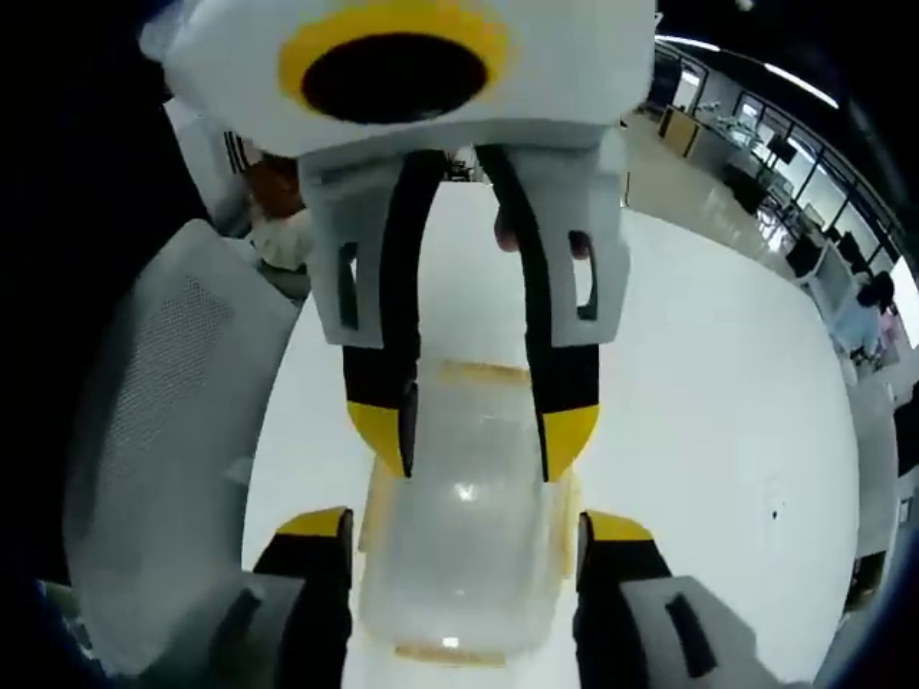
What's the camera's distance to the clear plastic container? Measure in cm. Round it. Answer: The depth is 20 cm.
